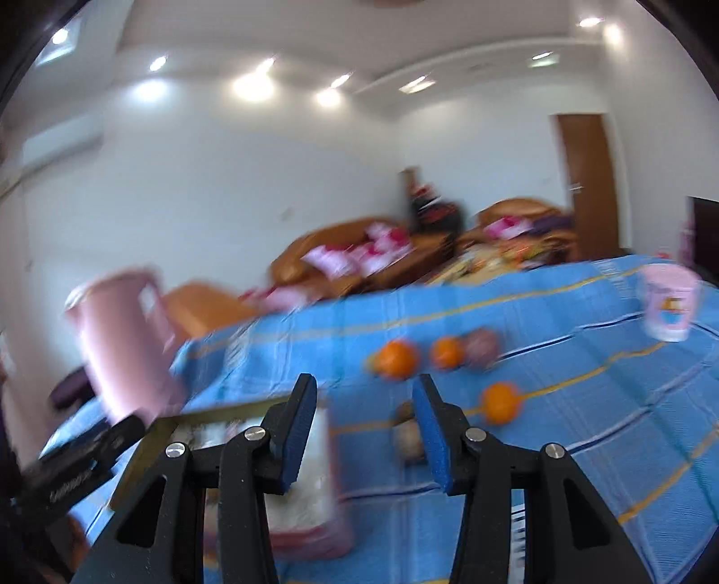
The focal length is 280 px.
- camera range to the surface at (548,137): 2.65 metres.
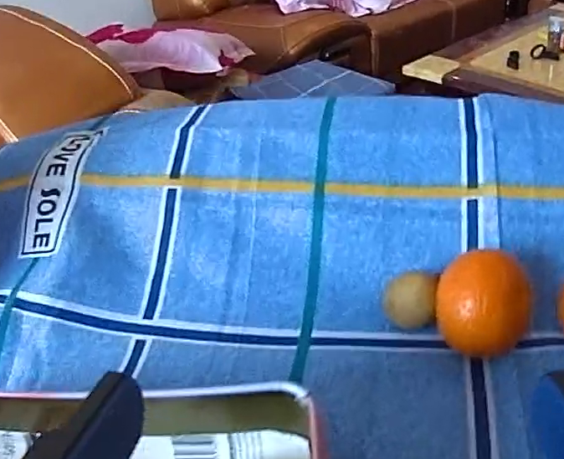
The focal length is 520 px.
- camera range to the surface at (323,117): 0.27 metres.
